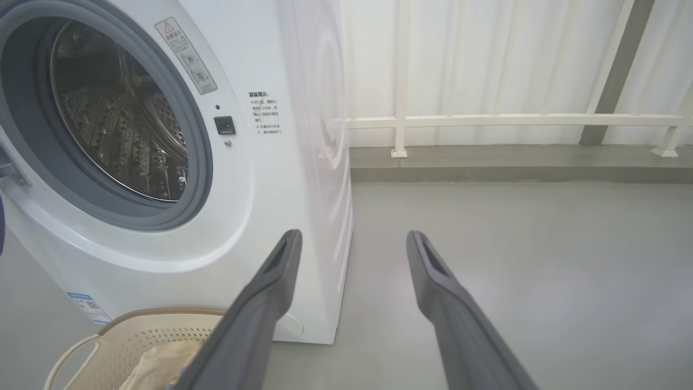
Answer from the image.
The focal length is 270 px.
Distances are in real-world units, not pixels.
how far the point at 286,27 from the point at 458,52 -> 103.3 centimeters
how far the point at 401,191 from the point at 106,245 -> 93.8 centimeters
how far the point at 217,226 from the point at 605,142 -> 165.4 centimeters
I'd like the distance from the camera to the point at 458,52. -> 104.0 centimeters
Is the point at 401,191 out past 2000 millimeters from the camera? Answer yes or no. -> No
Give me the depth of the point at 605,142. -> 119.4 centimeters
